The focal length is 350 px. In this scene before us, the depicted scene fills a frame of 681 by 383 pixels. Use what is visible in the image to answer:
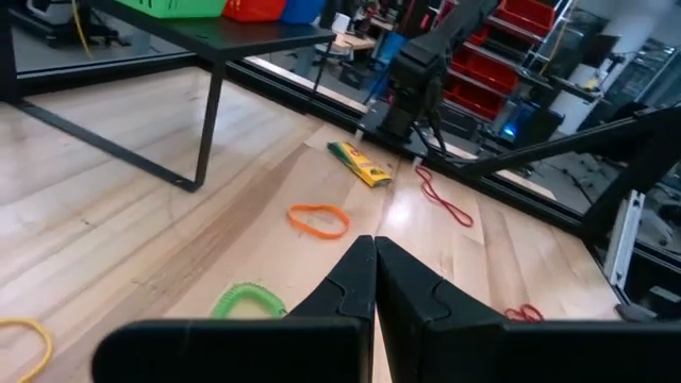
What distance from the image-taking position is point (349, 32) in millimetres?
2009

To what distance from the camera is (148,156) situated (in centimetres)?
34.2

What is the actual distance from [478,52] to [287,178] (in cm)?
397.9

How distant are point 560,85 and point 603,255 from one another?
346.5 cm

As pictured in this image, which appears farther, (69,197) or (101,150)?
(101,150)

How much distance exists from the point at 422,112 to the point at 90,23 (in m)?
2.870

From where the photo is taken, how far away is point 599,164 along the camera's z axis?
364.4cm

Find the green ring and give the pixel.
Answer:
(248, 300)

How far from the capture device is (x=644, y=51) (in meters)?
3.553

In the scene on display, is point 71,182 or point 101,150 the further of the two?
point 101,150

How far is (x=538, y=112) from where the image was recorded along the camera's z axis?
3465 mm

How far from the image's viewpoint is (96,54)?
2.353 meters

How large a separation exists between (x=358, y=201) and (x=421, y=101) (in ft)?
0.747

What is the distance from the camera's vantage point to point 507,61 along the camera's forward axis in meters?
3.604

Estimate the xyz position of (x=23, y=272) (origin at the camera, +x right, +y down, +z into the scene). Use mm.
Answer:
(-195, 48, 208)

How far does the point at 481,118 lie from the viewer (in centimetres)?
387.2

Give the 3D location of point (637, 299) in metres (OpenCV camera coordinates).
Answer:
(0.496, 0.177, 0.574)

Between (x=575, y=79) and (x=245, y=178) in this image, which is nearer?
(x=245, y=178)
